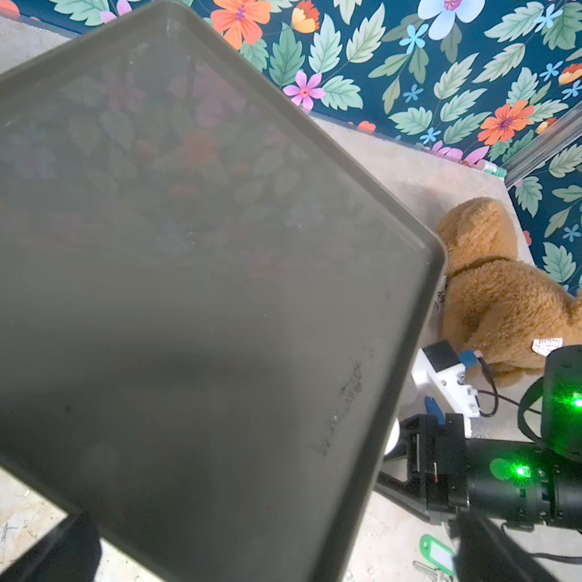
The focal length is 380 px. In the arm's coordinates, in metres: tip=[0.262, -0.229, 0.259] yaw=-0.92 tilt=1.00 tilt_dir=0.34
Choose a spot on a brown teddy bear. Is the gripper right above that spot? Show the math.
Brown teddy bear: pixel (509, 309)
Going straight down, the gripper lands at: (233, 528)
Offset right in the picture ≈ 0.342 m
Offset up in the picture ≈ 0.196 m
Picture right, in the arm's axes = (cos(yaw), sin(yaw)) = (cos(-0.92), sin(-0.92)) = (0.606, -0.796)
Picture up, in the arm's axes = (-sin(yaw), cos(yaw)) = (0.796, 0.606)
Move = offset right × picture right + offset up × picture up = 0.342 × (0.606, -0.796) + 0.196 × (0.796, 0.606) = (0.363, -0.153) m
Goal = tip + move = (0.262, -0.229) + (0.363, -0.153) = (0.625, -0.382) m
Distance to move = √(0.363² + (-0.153)²) = 0.394 m
Lined up (within 0.02 m)? 0.394 ≥ 0.02, so no
